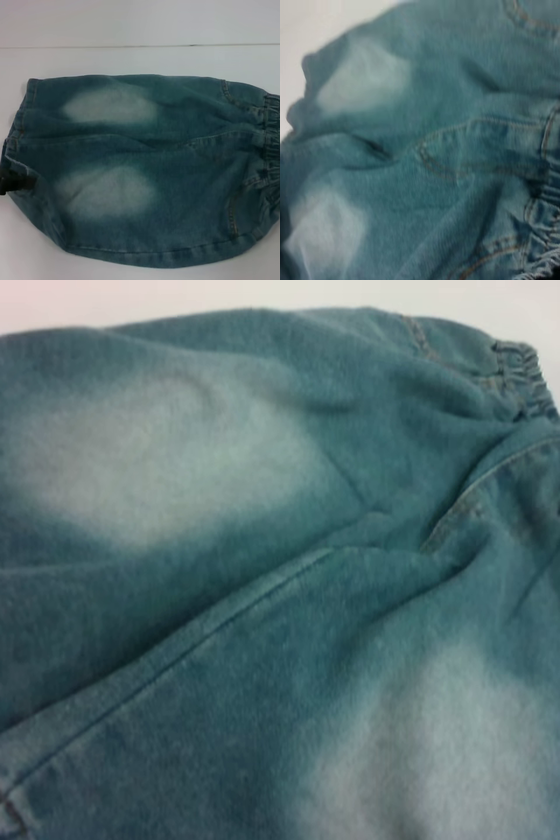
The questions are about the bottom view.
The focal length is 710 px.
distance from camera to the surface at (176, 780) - 24.0 cm
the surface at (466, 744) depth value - 30.8 cm
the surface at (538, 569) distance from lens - 41.8 cm
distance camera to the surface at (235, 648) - 27.8 cm
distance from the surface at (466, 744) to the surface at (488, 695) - 3.4 cm
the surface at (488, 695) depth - 33.3 cm
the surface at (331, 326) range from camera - 40.8 cm
